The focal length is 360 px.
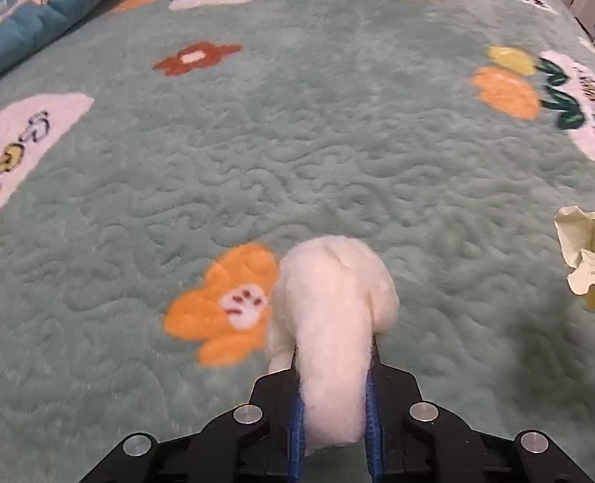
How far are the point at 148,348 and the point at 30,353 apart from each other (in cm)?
7.9

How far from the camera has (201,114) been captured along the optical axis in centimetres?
26.5

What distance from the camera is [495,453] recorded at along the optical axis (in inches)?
2.45

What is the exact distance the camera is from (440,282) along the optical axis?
0.587 feet

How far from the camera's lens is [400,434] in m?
0.070

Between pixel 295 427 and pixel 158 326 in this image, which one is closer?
pixel 295 427

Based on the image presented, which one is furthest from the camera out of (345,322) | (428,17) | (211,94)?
(428,17)

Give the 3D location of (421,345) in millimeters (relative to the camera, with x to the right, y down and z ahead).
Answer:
(60, 51, 163)

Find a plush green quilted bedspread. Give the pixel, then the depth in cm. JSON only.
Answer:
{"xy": [391, 141], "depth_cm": 23.8}

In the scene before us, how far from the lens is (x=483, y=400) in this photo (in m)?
0.146

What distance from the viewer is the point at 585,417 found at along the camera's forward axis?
0.432 ft

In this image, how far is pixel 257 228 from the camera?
0.670 feet

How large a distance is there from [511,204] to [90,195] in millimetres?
284

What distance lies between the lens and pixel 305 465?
5.32 inches

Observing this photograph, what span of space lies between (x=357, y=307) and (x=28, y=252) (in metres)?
0.219

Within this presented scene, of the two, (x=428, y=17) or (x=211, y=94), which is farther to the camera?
(x=428, y=17)

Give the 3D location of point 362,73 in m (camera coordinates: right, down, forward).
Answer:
(0.055, -0.149, 0.291)

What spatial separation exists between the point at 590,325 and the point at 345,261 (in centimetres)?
16.8

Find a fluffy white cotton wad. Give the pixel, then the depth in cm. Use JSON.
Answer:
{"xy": [333, 322], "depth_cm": 10.3}
